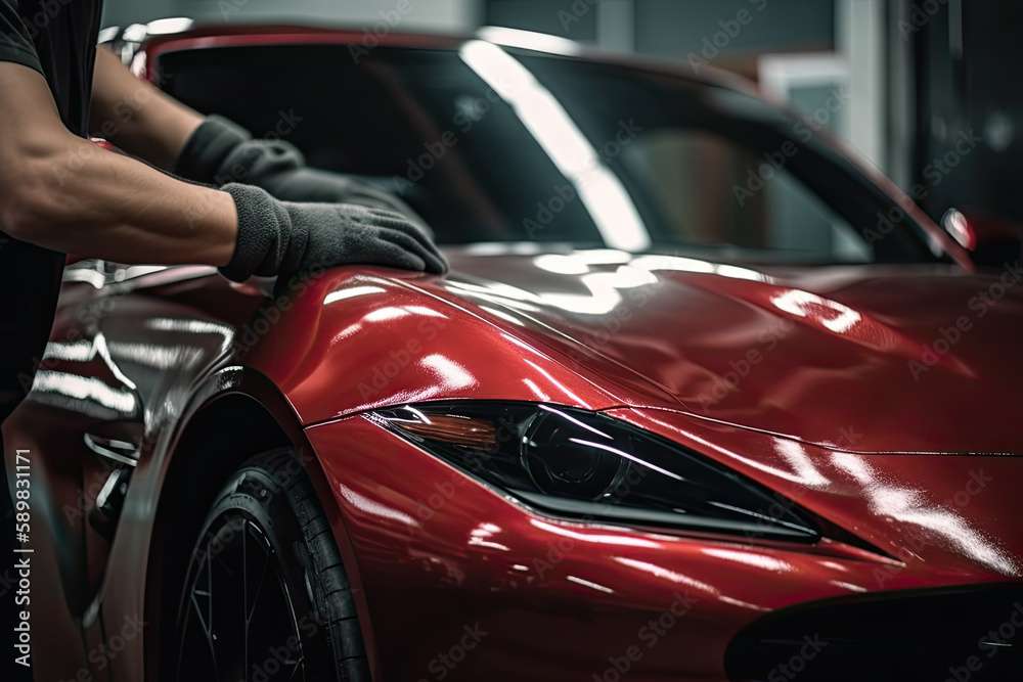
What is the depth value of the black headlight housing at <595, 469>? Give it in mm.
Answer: 1947
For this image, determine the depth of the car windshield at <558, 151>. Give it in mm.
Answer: 2773
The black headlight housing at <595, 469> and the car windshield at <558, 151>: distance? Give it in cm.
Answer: 94.0
